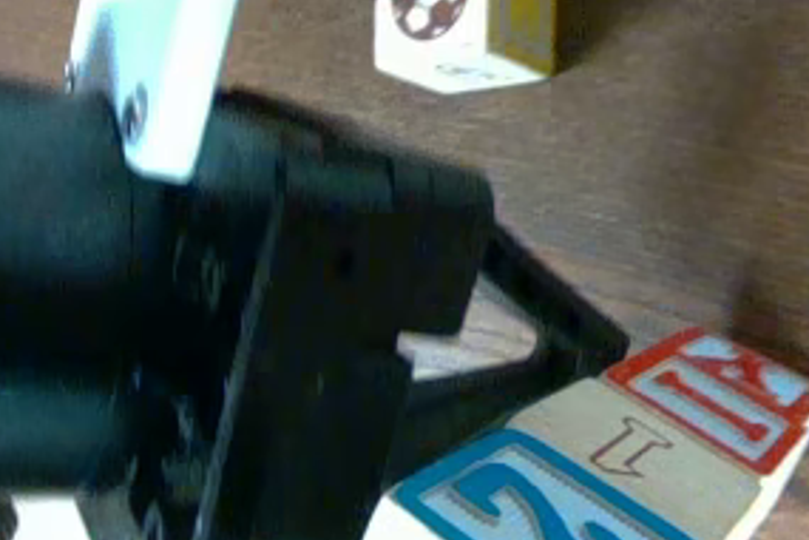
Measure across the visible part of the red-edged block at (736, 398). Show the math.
Real size ~ 3.2 cm
Edges: (651, 347), (799, 436)
Size in the image = sqrt((799 - 651)**2 + (436 - 347)**2) = 173 px
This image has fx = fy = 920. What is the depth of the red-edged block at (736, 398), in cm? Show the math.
Depth = focal length * real size / size in the image = 920 * 3.2 / 173 = 17.0 cm
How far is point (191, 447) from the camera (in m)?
0.102
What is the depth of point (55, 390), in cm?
10.9
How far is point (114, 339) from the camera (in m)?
0.111
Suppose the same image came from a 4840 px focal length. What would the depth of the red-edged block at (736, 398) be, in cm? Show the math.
Depth = focal length * real size / size in the image = 4840 * 3.2 / 173 = 89.5 cm
